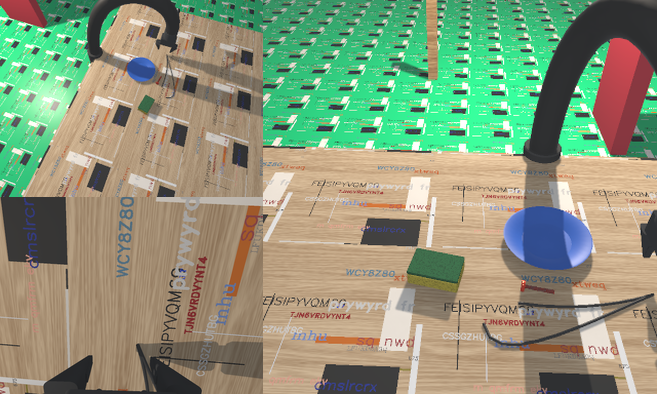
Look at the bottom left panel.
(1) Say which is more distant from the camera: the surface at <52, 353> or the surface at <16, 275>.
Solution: the surface at <52, 353>
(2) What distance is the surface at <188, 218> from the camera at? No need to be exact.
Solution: about 18 centimetres
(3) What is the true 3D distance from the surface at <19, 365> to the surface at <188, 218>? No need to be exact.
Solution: about 29 centimetres
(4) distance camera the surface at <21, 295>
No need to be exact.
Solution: about 19 centimetres
